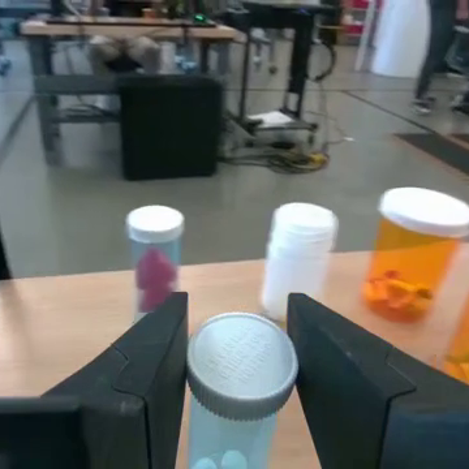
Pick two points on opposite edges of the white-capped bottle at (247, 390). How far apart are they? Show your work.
Physical span ≈ 2.1 cm
Opposite edges: (192, 390), (292, 390)
Span in pixels = 292 - 192 = 100 px
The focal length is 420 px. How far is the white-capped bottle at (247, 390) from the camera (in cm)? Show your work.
Depth = focal length · physical span / span in pixels = 420 · 2.1 / 100 = 8.8 cm
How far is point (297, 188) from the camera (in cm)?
257.0
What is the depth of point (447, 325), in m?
0.24
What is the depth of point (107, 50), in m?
3.10
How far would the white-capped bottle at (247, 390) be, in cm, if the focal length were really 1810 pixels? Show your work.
Depth = focal length · physical span / span in pixels = 1810 · 2.1 / 100 = 38.0 cm
